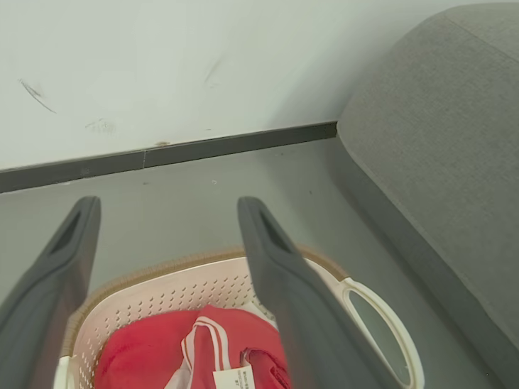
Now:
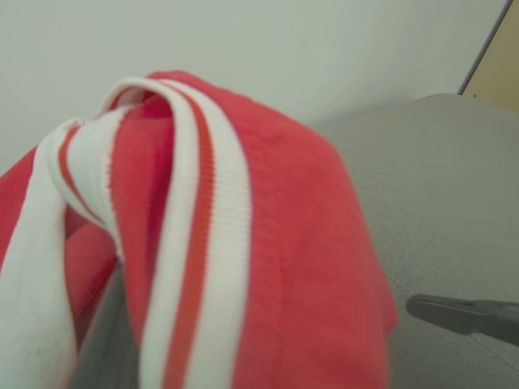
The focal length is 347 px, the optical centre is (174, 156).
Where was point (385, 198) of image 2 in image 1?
out of view
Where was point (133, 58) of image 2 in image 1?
out of view
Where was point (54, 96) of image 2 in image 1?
out of view
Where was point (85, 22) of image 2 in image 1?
out of view
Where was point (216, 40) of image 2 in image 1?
out of view
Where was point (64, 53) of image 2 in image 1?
out of view
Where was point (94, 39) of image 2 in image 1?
out of view
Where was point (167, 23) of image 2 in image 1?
out of view
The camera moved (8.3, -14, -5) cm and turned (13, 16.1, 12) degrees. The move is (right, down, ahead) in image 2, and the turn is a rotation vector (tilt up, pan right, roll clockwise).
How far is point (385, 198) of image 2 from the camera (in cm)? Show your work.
Match in image 1: out of view, so can't triangulate
Estimated depth ≈ 48.7 cm
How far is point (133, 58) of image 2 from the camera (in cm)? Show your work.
Match in image 1: out of view, so can't triangulate
Estimated depth ≈ 47.4 cm
